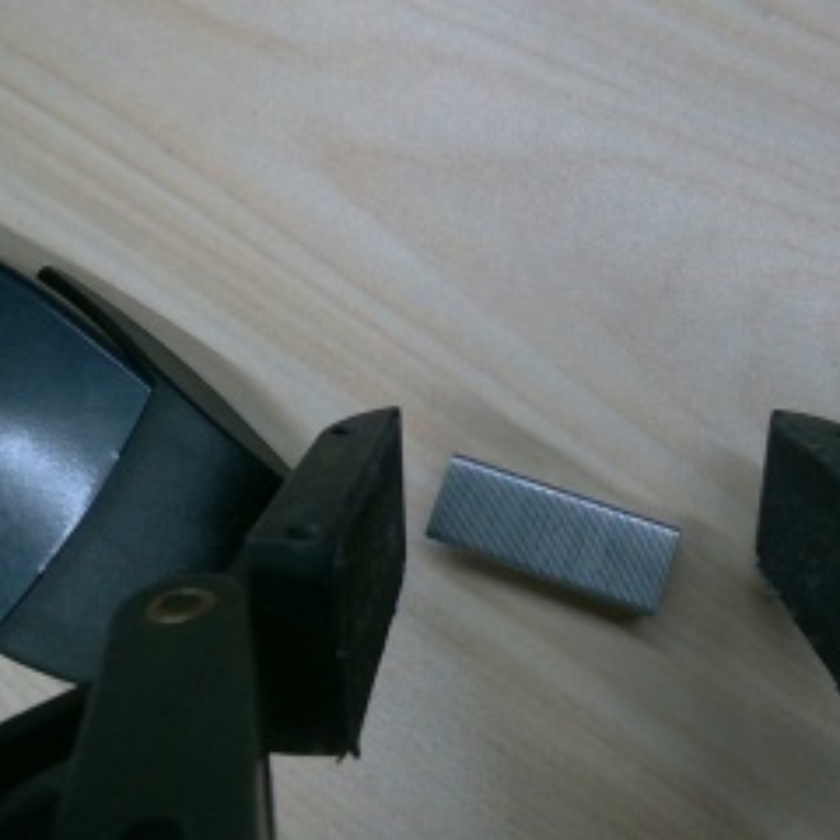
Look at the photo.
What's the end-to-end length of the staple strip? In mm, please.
33
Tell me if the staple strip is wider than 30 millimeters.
No
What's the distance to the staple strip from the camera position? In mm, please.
106
